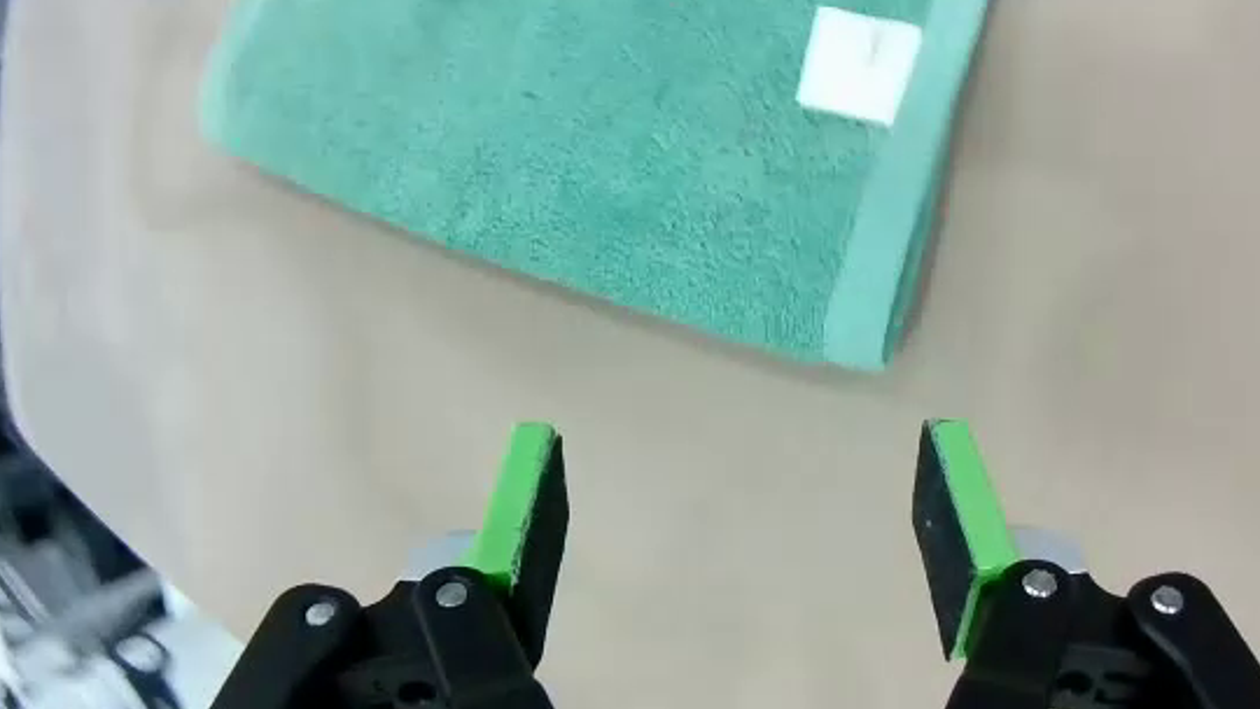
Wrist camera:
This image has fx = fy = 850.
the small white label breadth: 3.4 cm.
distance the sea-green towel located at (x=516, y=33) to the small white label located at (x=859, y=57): 13.4 cm.
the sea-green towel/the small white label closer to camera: The small white label.
